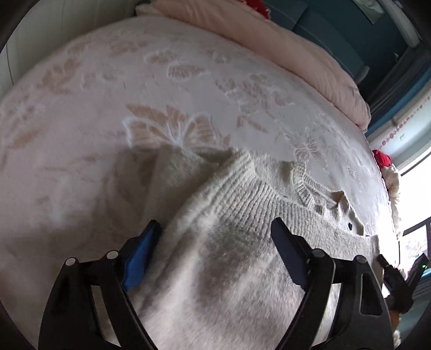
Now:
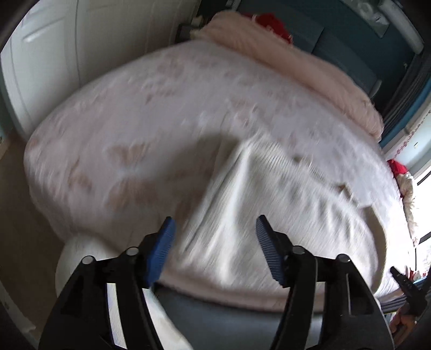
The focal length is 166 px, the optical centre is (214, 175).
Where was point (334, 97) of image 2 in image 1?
[321, 84]
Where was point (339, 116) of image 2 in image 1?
[328, 109]
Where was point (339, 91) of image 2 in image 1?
[327, 78]
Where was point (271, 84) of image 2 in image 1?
[235, 69]
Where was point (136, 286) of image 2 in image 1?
on the gripper
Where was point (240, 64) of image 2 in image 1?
[190, 40]
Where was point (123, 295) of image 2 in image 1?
on the gripper
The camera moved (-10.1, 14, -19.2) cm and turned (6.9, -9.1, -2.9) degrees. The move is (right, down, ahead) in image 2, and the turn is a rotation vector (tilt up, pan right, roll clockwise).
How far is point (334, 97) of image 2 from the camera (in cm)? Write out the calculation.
In image 1: (321, 84)
Lens distortion: too large to triangulate
Estimated depth ≈ 83.7 cm
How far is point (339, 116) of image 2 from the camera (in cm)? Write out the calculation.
In image 1: (328, 109)
Lens distortion: too large to triangulate
Estimated depth ≈ 75.8 cm
